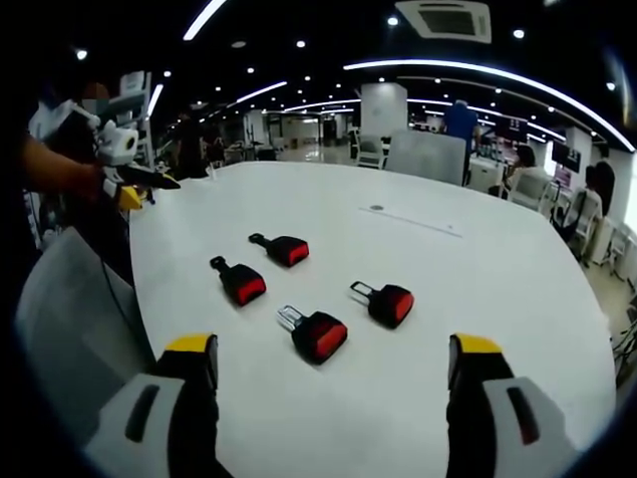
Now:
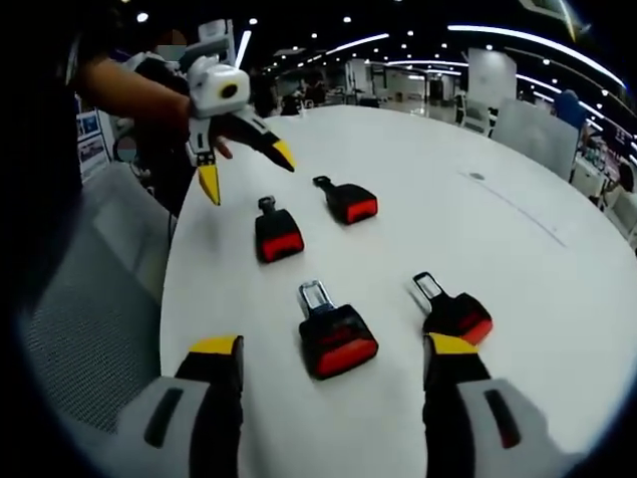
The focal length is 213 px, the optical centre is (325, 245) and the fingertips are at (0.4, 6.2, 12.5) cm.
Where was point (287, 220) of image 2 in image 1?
[246, 271]
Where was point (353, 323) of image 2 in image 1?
[327, 319]
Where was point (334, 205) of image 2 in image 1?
[275, 254]
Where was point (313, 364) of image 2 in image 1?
[310, 354]
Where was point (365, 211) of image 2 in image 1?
[301, 253]
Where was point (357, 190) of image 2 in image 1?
[290, 239]
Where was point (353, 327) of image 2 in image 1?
[328, 321]
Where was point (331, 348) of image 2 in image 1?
[320, 338]
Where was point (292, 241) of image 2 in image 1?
[257, 284]
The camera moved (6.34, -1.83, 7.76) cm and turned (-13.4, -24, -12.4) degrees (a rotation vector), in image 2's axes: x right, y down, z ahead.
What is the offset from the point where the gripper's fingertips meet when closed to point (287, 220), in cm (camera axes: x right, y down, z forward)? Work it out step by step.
Same point in image 1: (246, 271)
Lens distortion: too large to triangulate
Depth by eye ≈ 24.3 cm
Right of the camera = (x − centre x) × depth / focal length = (287 − 325) × 24.3 / 213 = -4.3 cm
Down from the camera = (y − centre y) × depth / focal length = (220 − 245) × 24.3 / 213 = -2.9 cm
From the fingertips = (right, down, depth) − fingertips = (-4.3, -2.9, 24.3) − (0.4, 6.2, 12.5) = (-4.7, -9.1, 11.8) cm
Would closing now pinch that exact spot? no
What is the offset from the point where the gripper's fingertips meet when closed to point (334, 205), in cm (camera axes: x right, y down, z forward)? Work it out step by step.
Same point in image 1: (275, 254)
Lens distortion: small
With the camera's turn undone = (275, 254) rotated by (13.4, 24, 12.4) degrees = (370, 202)
Shift in x = 370 − 334 = 36 px
Pixels from centre = 370 − 325 = 45 px
Depth = (focal length × move right − pixels from centre × move ahead) / shift = (213 × 6.34 − 45 × 7.76) / 36 = (1350.42 − 349.2) / 36 = 1001.22 / 36 = 27.8 cm
Right of the camera = (x − centre x) × depth / focal length = (334 − 325) × 27.8 / 213 = 1.2 cm
Down from the camera = (y − centre y) × depth / focal length = (205 − 245) × 27.8 / 213 = -5.2 cm
From the fingertips = (right, down, depth) − fingertips = (1.2, -5.2, 27.8) − (0.4, 6.2, 12.5) = (0.8, -11.4, 15.3) cm
Would closing now pinch that exact spot? no
